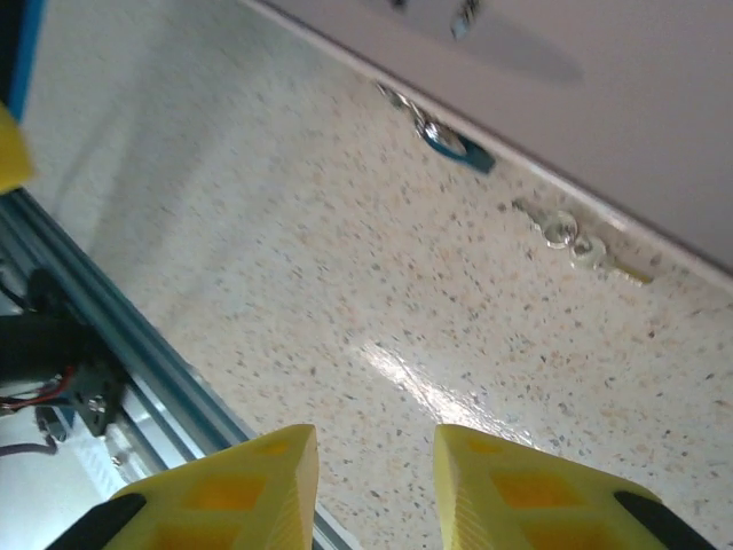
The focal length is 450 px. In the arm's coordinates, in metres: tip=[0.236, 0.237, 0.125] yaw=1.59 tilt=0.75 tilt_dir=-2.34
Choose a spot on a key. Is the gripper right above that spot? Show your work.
Key: pixel (578, 244)
Spot straight below the gripper: (525, 370)
Gap right in the picture ≈ 0.022 m
Gap up in the picture ≈ 0.053 m
Picture right, in the arm's axes = (cos(yaw), sin(yaw)) = (cos(1.59), sin(1.59)) = (-0.019, 1.000)
Picture up, in the arm's axes = (-sin(yaw), cos(yaw)) = (-1.000, -0.019)
Move = gap right × picture right + gap up × picture up = 0.022 × (-0.019, 1.000) + 0.053 × (-1.000, -0.019) = (-0.053, 0.021) m
Target = tip + move = (0.236, 0.237) + (-0.053, 0.021) = (0.183, 0.258) m
Distance to move = √((-0.053)² + 0.021²) = 0.057 m
Lined up (within 0.02 m)? 0.057 ≥ 0.02, so no
